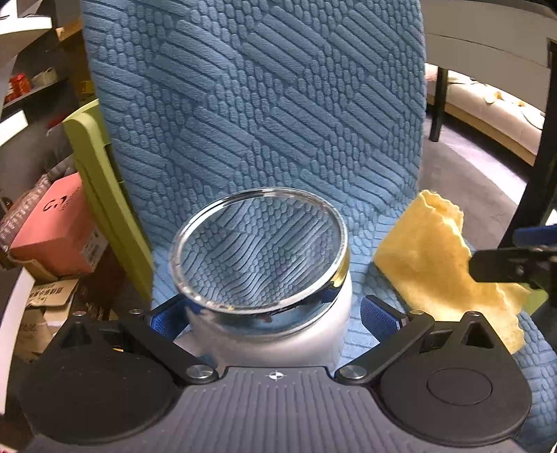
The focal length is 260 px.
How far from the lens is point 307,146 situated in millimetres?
251

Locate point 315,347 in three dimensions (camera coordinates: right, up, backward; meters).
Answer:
(0.016, -0.046, -0.098)

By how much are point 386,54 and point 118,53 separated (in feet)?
0.861

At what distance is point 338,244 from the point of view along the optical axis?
0.099m

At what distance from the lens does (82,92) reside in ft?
2.474

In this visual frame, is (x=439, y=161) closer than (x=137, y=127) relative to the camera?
No

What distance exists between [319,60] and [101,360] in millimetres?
270

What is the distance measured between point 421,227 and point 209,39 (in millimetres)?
239

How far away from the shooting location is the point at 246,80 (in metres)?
0.207

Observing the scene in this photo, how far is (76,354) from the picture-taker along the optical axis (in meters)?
0.055

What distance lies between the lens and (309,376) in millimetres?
61

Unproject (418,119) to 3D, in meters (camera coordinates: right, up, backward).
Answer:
(0.168, 0.135, -0.259)

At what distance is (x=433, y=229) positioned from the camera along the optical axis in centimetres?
18.7

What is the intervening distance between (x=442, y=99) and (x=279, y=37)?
1556mm

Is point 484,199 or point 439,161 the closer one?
point 484,199

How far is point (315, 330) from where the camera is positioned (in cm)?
9.6

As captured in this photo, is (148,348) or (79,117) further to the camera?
(79,117)
